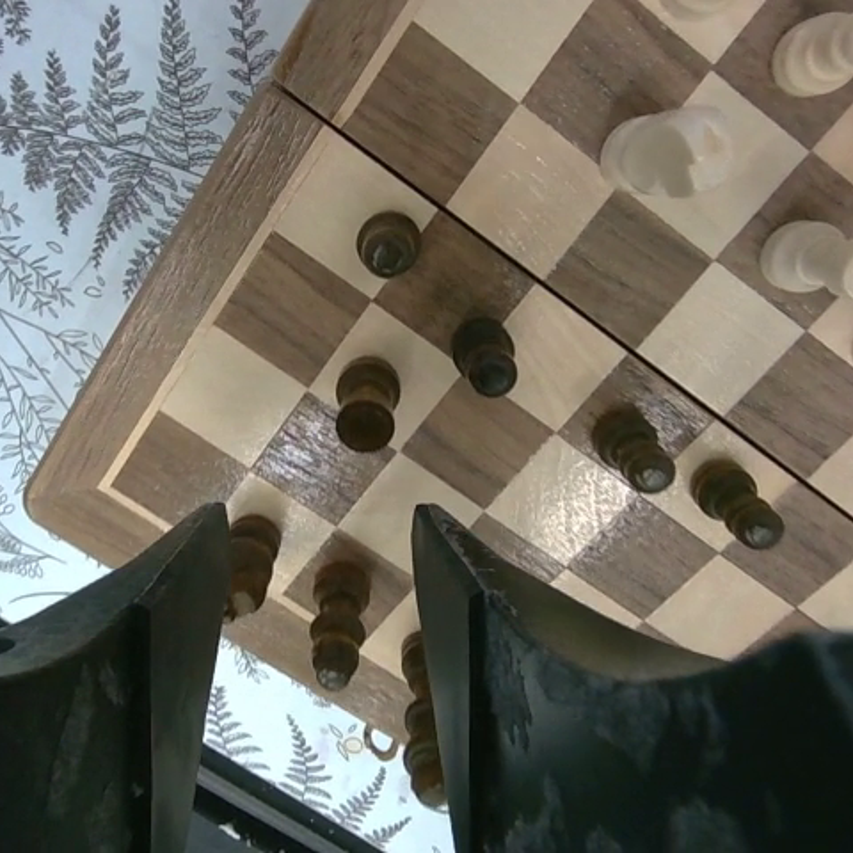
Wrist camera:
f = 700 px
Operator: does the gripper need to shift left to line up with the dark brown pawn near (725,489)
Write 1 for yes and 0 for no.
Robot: 0
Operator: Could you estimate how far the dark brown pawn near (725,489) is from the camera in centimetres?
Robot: Roughly 17.8 centimeters from the viewpoint.
